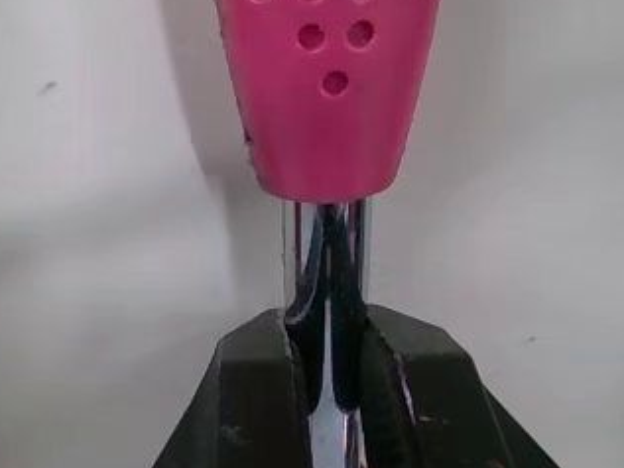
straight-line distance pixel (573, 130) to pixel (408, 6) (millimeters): 28
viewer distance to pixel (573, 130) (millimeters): 91
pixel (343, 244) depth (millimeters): 90
